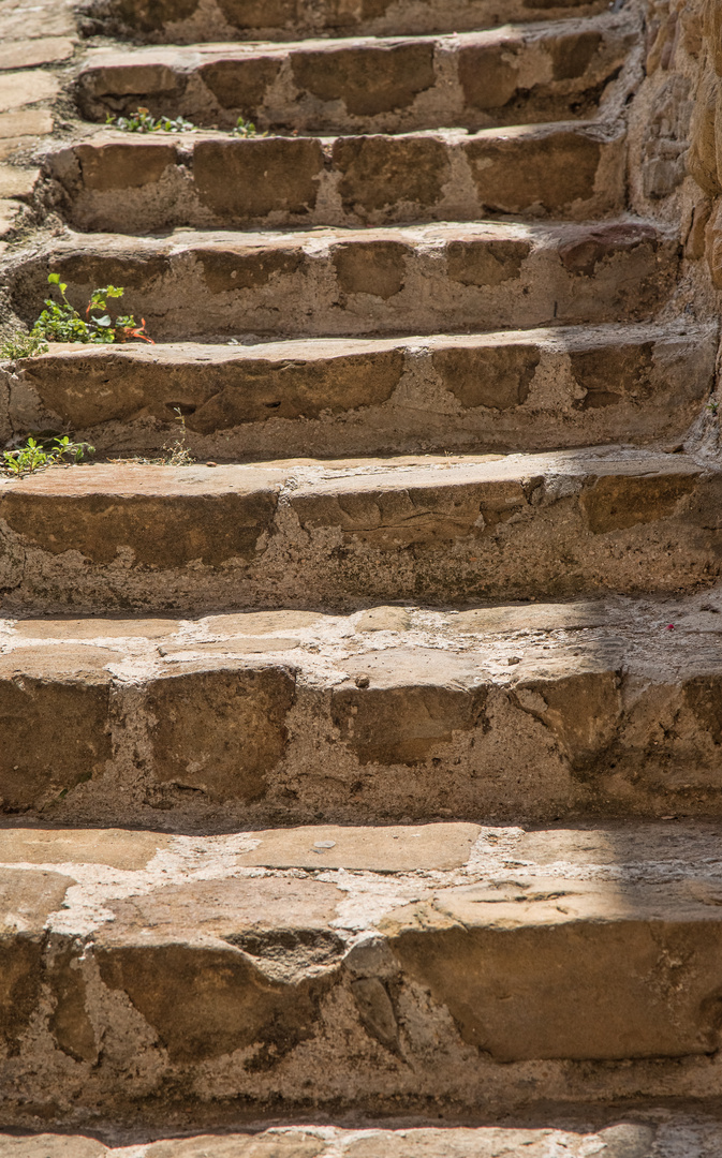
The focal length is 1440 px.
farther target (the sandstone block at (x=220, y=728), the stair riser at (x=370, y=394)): stair riser
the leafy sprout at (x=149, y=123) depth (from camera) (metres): 2.96
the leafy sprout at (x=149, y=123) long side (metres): 0.18
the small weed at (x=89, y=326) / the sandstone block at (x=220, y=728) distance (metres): 0.93
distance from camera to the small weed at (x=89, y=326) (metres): 2.62
